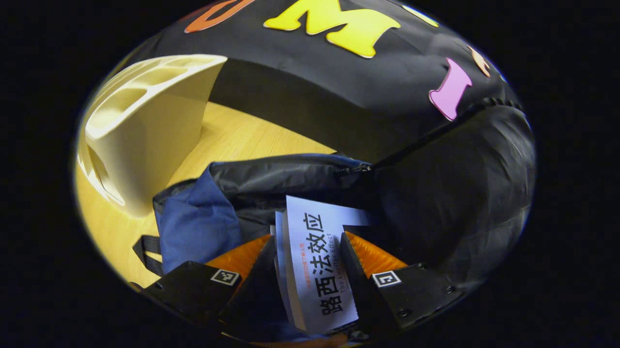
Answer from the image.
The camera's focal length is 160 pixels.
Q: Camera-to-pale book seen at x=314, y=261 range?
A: Roughly 0.11m from the viewpoint.
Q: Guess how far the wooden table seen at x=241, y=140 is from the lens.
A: Maybe 0.31m.
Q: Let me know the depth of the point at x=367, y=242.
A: Roughly 0.11m from the viewpoint.
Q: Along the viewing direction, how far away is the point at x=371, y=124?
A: 0.42m.
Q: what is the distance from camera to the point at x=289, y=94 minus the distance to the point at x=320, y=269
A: It's 0.26m farther away.
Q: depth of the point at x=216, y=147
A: Somewhere near 0.25m.
